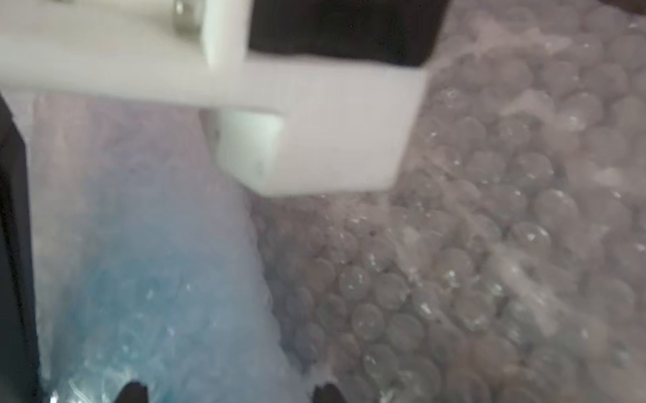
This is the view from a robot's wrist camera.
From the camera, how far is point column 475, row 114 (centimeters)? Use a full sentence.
The z-distance from the camera to point column 475, row 114 is 15.6cm.
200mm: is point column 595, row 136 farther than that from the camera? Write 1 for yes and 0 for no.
0
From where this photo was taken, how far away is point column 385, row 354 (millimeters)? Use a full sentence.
Point column 385, row 354 appears at a camera distance of 144mm.
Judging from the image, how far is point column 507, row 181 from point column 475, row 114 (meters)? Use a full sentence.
Measured in 3D, the distance from point column 507, row 181 to point column 475, row 114 is 0.022m.
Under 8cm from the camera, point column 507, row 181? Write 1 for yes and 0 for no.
0
